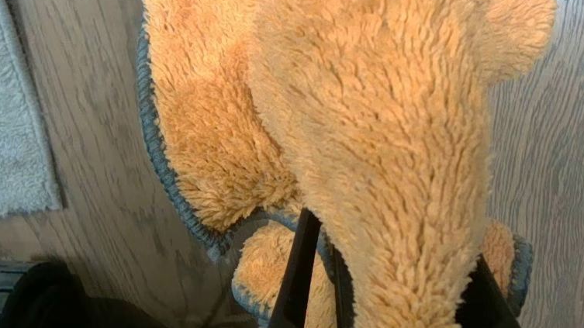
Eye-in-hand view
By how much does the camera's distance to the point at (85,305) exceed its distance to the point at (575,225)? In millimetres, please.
83 mm
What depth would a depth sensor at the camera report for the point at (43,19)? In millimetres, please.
458 mm
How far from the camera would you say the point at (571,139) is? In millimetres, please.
445 mm
